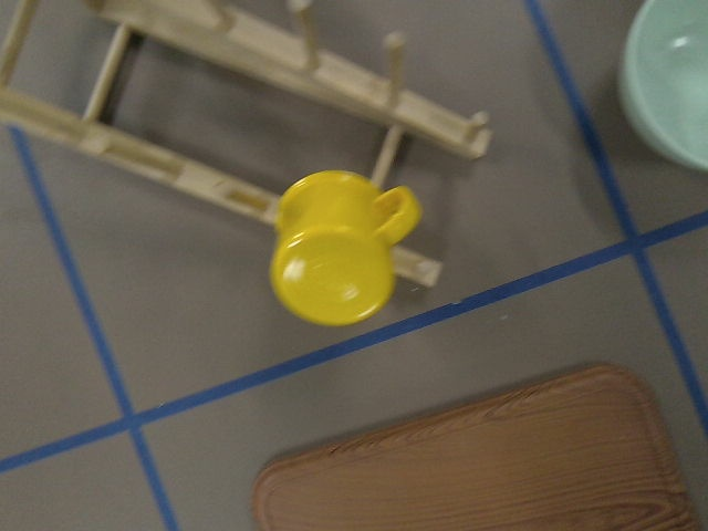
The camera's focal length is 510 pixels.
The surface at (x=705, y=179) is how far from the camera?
about 37.2 centimeters
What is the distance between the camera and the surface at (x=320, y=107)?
about 38.3 centimeters
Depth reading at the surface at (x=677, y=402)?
about 37.0 centimeters
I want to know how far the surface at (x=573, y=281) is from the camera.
about 37.4 centimeters
